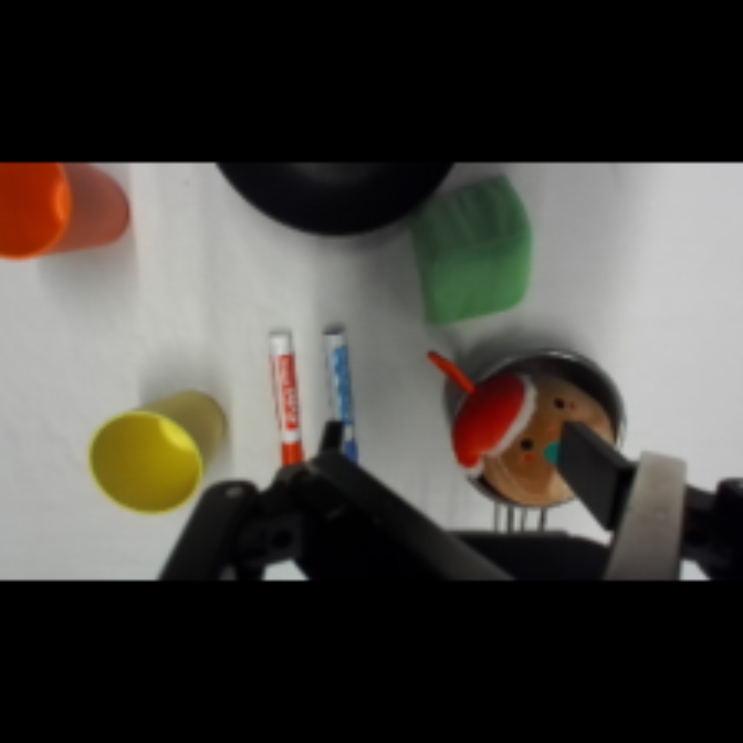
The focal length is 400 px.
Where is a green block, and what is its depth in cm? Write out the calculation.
Location: (472, 247)
Edges: (464, 189), (485, 314)
Span in pixels = √((485 − 464)² + (314 − 189)²) = 127 px
Physical span ≈ 9.2 cm
Distance from the camera = focal length × physical span / span in pixels = 400 × 9.2 / 127 = 29.0 cm
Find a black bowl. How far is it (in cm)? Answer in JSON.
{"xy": [336, 200], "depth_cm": 29.1}
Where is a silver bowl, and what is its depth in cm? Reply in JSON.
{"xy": [572, 366], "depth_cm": 30.1}
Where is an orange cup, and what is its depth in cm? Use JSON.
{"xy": [44, 207], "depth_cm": 29.4}
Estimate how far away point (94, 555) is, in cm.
38.8
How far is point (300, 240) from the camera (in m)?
0.317
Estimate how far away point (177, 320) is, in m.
0.332
